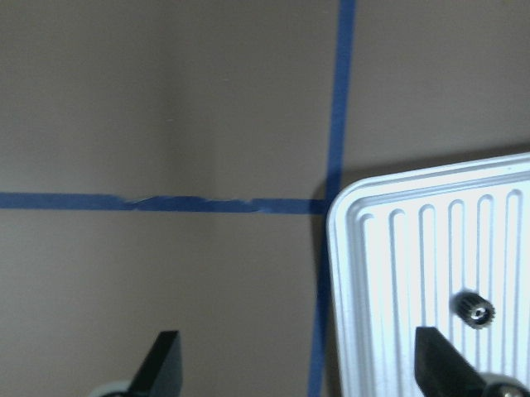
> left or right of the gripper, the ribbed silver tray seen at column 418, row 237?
right
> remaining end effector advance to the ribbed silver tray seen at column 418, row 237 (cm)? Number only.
10.5
